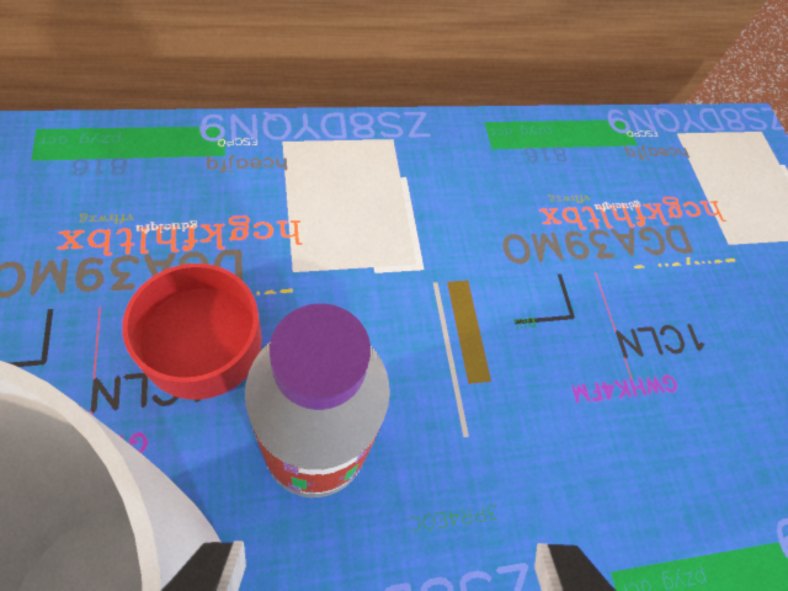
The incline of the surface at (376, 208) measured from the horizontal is 0°.
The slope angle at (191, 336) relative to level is 0°.
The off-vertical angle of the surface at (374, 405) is 26°.
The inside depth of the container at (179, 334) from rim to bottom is 23mm.
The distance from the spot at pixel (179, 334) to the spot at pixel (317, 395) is 161mm.
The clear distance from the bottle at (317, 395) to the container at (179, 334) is 24mm.
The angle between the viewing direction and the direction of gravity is 28°.
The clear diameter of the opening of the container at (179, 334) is 59mm.
